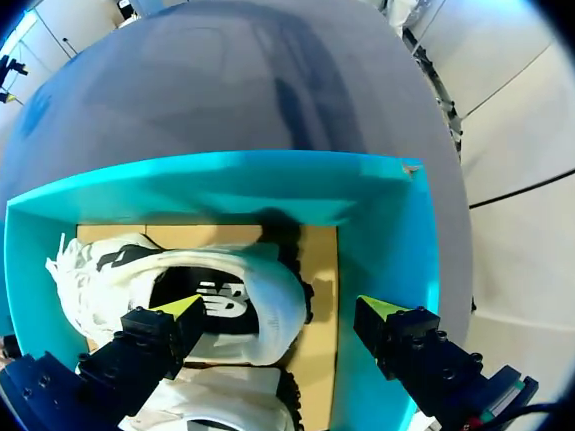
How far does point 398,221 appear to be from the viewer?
0.103 metres

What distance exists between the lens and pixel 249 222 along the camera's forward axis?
0.199m

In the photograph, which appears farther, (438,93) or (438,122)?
(438,93)

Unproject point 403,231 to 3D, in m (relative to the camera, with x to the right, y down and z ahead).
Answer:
(0.060, 0.008, 0.098)

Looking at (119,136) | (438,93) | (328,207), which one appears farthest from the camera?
(438,93)

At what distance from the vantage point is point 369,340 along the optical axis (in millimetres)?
82

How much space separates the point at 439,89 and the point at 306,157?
82.27 inches

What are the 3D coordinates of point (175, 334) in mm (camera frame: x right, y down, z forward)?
(-46, 49, 68)

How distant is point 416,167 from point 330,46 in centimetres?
34.2

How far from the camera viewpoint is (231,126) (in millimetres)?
236

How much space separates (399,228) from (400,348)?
0.063m

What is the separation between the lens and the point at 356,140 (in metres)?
0.244

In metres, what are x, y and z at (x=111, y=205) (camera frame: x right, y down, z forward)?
(-0.131, -0.008, 0.117)

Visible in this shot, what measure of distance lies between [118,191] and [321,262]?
0.185m

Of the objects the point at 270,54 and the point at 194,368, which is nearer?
the point at 194,368

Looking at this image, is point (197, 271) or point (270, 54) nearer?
point (197, 271)

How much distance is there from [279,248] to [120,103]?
357 millimetres

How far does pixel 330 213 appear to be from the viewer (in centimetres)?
16.1

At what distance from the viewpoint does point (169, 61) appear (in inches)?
10.09

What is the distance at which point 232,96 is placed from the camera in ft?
0.804

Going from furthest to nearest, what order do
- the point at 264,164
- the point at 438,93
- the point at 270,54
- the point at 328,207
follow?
the point at 438,93, the point at 270,54, the point at 328,207, the point at 264,164

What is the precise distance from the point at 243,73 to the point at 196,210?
0.231 metres

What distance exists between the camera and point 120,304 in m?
0.098
